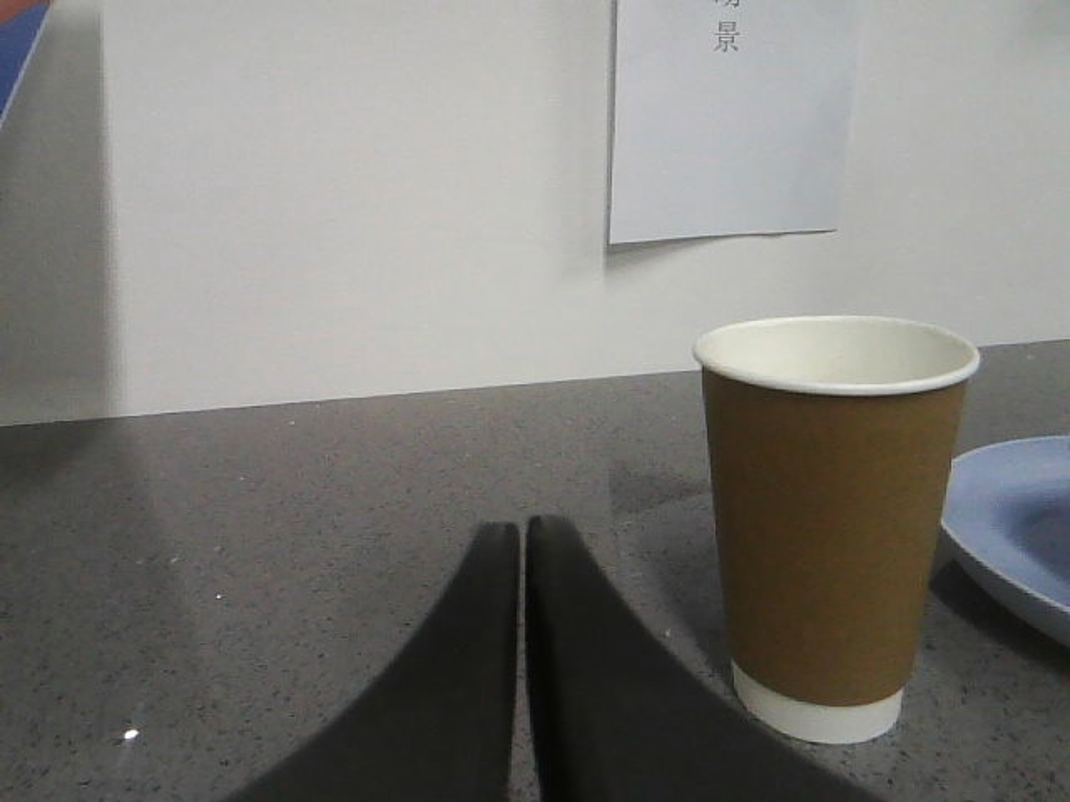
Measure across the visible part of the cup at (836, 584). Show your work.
Real size ≈ 14.9 cm
Endpoints: (836, 316), (836, 742)
Apparent size = 742 - 316 = 426 px
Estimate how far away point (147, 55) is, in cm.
58.4
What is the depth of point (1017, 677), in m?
0.304
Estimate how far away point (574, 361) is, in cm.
69.4
